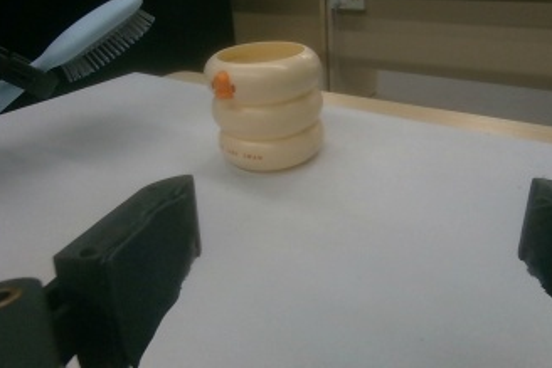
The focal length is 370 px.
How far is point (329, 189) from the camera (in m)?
0.312
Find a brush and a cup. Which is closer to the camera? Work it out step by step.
Brush: pixel (86, 36), depth ≈ 35.4 cm
Cup: pixel (268, 106), depth ≈ 30.5 cm
Compare the depths: 30.5 < 35.4
Closer: cup
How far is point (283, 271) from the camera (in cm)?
23.4
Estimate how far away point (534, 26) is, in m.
1.406
